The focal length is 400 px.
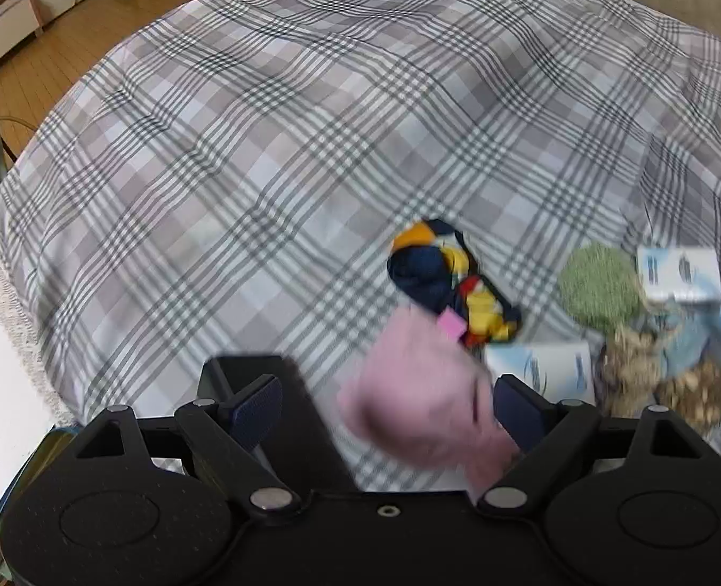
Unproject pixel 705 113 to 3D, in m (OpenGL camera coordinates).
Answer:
(0.428, 0.228, -0.318)

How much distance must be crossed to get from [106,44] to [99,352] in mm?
1651

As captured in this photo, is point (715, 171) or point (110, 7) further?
point (110, 7)

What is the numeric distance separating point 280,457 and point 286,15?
47.3 centimetres

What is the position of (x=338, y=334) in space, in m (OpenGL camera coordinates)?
(-0.014, -0.027, -0.264)

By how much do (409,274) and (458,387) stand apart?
7.4 cm

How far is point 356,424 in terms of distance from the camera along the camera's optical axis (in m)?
0.217

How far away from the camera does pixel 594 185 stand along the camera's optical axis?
30.8 centimetres

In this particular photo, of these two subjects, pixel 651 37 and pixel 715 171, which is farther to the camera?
pixel 651 37

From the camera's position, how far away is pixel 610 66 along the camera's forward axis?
0.356 metres

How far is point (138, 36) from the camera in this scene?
37.3cm

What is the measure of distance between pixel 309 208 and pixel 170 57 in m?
0.285

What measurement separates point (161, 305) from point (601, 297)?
1.020 feet

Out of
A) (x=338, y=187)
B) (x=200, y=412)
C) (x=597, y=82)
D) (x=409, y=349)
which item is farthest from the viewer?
(x=597, y=82)

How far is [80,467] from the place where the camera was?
0.059m

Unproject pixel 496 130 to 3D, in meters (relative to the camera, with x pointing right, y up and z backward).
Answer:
(0.127, 0.154, -0.339)

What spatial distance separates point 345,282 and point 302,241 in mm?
49

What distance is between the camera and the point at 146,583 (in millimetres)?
38

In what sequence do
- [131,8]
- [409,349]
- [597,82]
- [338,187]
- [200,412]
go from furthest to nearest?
[131,8], [597,82], [338,187], [409,349], [200,412]

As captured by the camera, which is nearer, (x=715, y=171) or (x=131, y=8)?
(x=715, y=171)

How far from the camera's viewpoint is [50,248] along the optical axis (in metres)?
0.284

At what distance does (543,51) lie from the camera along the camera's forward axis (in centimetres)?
37.3

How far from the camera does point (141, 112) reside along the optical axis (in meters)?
0.346
